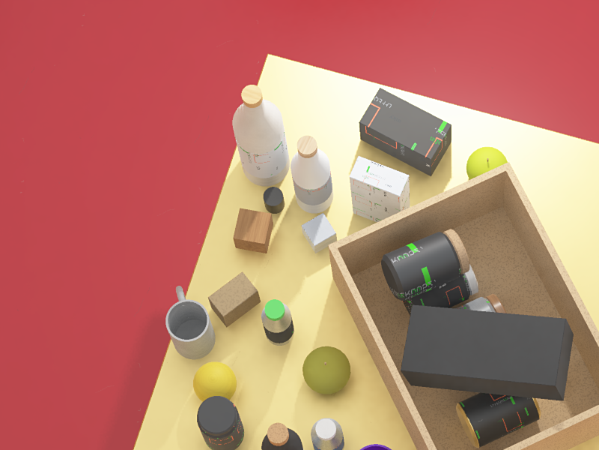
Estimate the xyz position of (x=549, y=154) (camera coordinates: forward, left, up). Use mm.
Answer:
(3571, -395, 110)

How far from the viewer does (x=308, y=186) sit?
3.440m

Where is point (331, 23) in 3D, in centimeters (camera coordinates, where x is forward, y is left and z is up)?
(433.5, -6.1, 38.5)

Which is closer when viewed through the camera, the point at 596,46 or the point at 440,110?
the point at 440,110

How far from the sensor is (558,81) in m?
4.272

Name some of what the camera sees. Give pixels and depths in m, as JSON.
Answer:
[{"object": "bottle", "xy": [278, 322], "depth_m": 3.400}, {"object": "can", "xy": [495, 416], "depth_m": 3.368}]

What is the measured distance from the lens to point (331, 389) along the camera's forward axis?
11.235 ft

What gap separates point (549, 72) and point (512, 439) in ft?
3.474

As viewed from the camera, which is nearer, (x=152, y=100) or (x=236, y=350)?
(x=236, y=350)

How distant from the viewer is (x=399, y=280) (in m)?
3.347

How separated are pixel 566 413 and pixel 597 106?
3.190 ft

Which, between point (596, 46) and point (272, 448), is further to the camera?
point (596, 46)

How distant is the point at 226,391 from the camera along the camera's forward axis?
3425 millimetres

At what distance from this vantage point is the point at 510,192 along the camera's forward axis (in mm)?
3432

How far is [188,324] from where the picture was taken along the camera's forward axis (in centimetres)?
351.3

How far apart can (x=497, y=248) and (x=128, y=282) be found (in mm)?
920

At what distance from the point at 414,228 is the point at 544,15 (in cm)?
100.4

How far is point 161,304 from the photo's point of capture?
4179 mm
